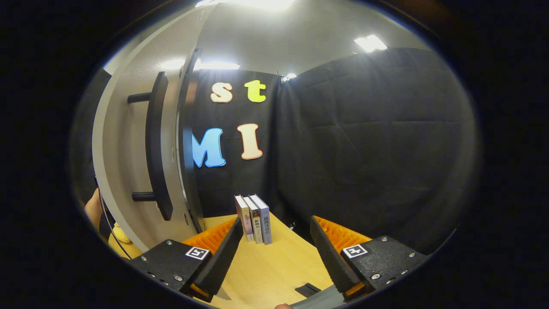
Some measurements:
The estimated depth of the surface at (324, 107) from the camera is 83.7 cm.
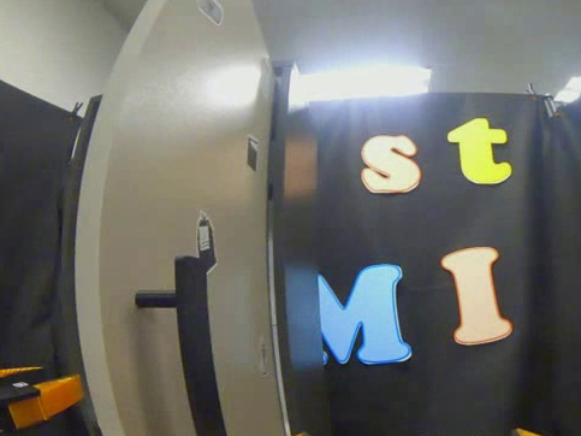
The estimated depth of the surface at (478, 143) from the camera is 115.0 cm.
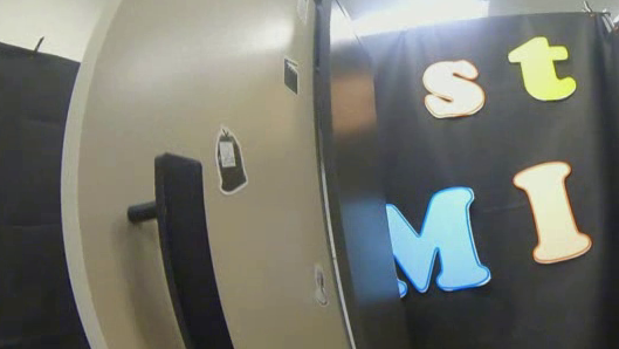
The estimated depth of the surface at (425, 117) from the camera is 108.9 cm.
